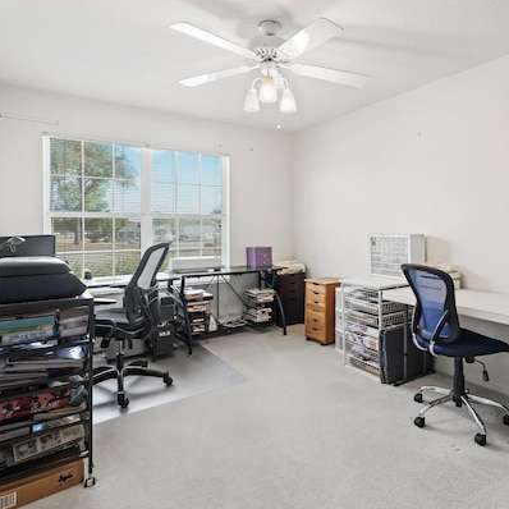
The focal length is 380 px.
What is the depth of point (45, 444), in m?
1.855
